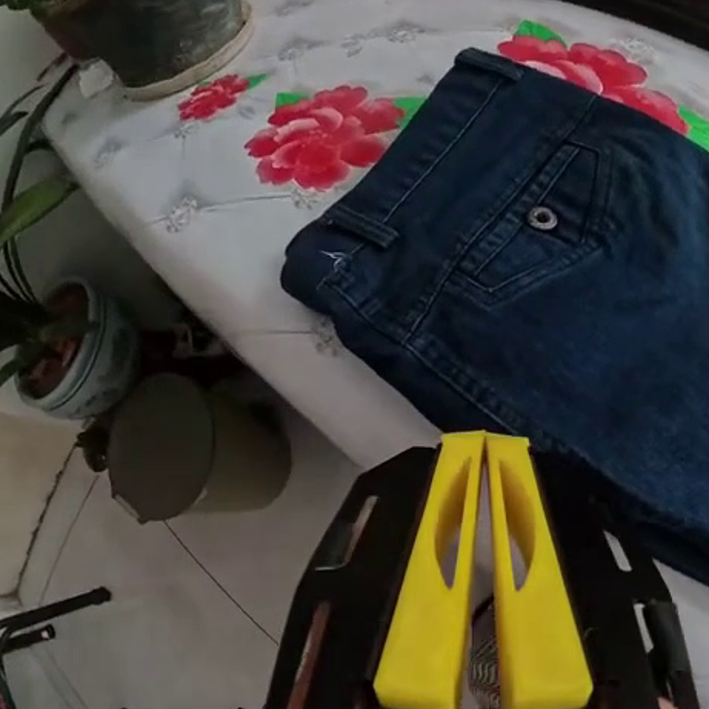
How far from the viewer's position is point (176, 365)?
1.220 m

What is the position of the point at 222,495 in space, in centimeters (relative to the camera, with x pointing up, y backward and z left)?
(-29.8, -93.8, 30.8)

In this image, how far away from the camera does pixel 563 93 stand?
282mm

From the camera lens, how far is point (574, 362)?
0.219 meters

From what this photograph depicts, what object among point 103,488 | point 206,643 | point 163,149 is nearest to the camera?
point 163,149

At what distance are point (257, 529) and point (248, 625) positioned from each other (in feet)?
0.968

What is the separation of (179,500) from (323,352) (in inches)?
27.97

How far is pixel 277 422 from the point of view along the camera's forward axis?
1247 millimetres

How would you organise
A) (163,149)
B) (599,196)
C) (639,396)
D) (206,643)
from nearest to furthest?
(639,396) → (599,196) → (163,149) → (206,643)

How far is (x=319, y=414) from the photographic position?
1.001 ft

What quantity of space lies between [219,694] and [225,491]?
77.9 centimetres

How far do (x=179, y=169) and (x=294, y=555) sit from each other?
3.428 feet

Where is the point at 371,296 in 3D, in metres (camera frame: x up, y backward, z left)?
(0.036, -0.269, -0.010)

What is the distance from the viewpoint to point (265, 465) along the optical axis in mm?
1081

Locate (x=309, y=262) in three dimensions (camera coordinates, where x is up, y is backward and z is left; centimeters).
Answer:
(5.9, -28.5, 3.0)

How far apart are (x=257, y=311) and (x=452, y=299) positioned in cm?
15.5

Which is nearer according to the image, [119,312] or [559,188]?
[559,188]

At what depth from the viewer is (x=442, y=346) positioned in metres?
0.238

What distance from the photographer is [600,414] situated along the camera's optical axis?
20.1 centimetres

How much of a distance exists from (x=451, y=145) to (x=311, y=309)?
0.154 meters

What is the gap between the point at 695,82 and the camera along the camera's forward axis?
32.1 centimetres

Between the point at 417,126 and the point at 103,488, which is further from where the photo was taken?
the point at 103,488

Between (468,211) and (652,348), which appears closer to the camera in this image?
(652,348)
